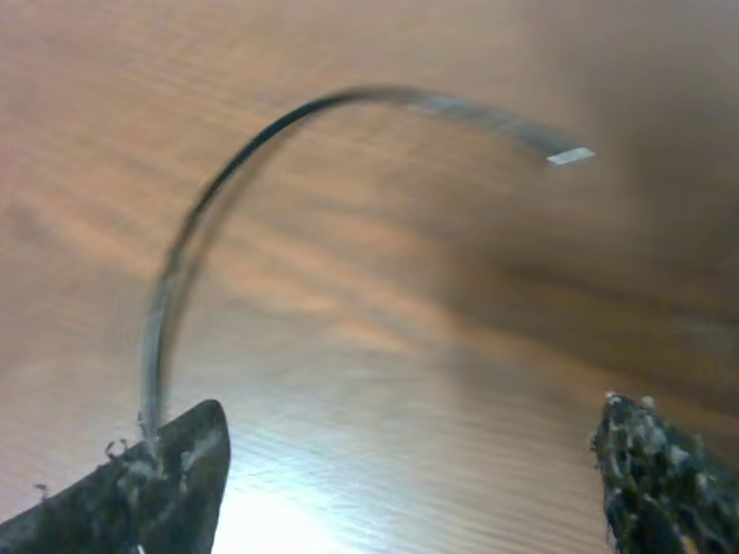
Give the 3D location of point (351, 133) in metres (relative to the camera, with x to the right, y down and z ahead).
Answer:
(-0.008, -0.067, 0.234)

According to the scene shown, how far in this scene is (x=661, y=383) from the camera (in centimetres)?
19.5

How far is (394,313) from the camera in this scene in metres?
0.214

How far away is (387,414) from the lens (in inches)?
8.12

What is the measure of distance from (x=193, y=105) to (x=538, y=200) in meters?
0.170

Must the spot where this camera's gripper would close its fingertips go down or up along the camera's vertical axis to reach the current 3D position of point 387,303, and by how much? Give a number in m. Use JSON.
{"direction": "up", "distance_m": 0.023}

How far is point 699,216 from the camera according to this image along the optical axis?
8.15 inches

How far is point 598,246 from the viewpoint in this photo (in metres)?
0.210

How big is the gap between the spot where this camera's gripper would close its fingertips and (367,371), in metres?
0.116

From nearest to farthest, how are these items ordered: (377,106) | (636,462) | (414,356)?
(636,462), (414,356), (377,106)

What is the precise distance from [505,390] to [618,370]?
0.154 ft

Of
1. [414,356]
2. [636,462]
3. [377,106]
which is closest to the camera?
[636,462]

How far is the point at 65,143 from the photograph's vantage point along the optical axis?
25.1cm

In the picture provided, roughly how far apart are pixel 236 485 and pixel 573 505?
13.5 cm

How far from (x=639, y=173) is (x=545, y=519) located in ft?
0.500

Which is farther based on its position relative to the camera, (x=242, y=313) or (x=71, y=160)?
(x=71, y=160)

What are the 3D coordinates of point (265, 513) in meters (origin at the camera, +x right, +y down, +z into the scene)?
(-0.041, 0.095, 0.204)

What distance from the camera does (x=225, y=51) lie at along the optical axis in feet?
0.824

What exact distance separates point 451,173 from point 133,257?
0.150 meters

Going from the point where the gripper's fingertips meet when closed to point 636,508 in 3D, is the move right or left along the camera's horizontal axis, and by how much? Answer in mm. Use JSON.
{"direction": "right", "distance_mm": 39}

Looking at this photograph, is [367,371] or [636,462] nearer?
[636,462]

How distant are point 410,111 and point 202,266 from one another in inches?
4.68

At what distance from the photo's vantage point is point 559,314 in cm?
20.6

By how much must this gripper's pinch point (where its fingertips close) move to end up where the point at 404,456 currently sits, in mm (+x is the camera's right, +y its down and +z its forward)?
(8, 38, 107)

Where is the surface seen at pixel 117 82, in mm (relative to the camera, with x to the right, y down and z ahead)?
(-124, -97, 255)

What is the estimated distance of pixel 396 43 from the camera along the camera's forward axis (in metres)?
0.241

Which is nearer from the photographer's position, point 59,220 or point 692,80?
point 692,80
